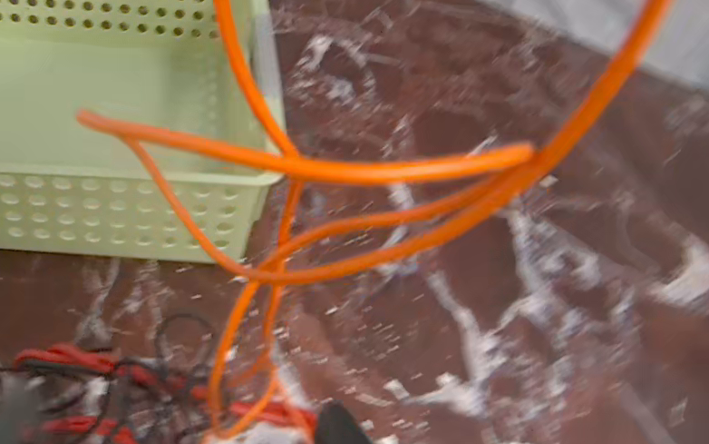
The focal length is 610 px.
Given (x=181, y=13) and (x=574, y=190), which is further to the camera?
(x=574, y=190)

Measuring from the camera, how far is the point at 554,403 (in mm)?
398

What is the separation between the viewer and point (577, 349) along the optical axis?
42.5 centimetres

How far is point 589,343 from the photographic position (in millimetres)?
430

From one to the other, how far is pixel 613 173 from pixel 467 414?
239 millimetres

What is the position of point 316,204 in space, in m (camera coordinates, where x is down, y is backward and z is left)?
(-0.012, -0.430, 0.028)

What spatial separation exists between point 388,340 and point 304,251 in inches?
2.65

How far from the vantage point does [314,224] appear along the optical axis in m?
0.42

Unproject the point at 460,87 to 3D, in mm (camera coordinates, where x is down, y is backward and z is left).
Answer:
(-108, -549, -83)

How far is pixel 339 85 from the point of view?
20.14 inches

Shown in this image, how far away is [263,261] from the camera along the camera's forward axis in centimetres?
39.0

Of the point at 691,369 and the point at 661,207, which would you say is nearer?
the point at 691,369

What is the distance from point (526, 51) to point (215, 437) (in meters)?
0.43

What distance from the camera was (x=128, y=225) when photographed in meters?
0.33

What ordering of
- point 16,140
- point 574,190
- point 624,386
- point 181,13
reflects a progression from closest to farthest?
point 16,140 → point 624,386 → point 181,13 → point 574,190

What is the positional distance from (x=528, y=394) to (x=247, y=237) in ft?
0.55

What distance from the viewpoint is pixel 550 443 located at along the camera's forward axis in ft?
1.26

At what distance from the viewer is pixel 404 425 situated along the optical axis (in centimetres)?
36.2

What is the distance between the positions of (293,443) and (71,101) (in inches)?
10.26

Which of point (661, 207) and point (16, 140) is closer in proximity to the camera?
point (16, 140)

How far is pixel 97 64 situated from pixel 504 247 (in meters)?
0.31

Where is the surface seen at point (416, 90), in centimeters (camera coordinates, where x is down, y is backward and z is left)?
(-10.3, -53.2, -4.7)

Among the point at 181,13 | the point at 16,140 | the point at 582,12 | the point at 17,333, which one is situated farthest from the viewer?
the point at 582,12
